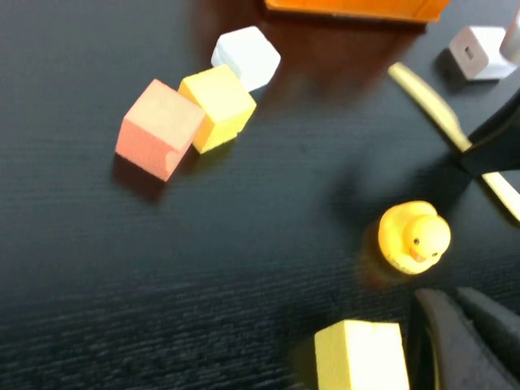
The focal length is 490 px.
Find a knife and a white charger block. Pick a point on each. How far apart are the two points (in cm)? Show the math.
Knife: at (426, 101), depth ~ 46.0 cm
White charger block: at (479, 50), depth ~ 48.3 cm
Gap across the image ~ 8.0 cm
Depth gap = 48.3 - 46.0 = 2.3 cm
Distance = sqrt(gap across the image**2 + depth gap**2) = sqrt(8.0**2 + 2.3**2) = 8.3 cm
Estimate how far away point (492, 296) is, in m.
0.38
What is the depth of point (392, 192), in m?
0.39
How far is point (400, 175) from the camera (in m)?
0.40
